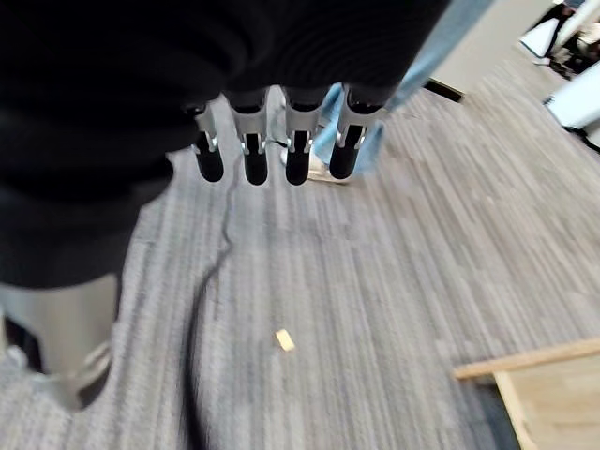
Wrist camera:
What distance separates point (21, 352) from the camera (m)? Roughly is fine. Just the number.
0.06
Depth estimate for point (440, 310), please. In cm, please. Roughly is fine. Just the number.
82
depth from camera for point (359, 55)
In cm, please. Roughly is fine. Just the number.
7
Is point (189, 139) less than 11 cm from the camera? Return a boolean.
True
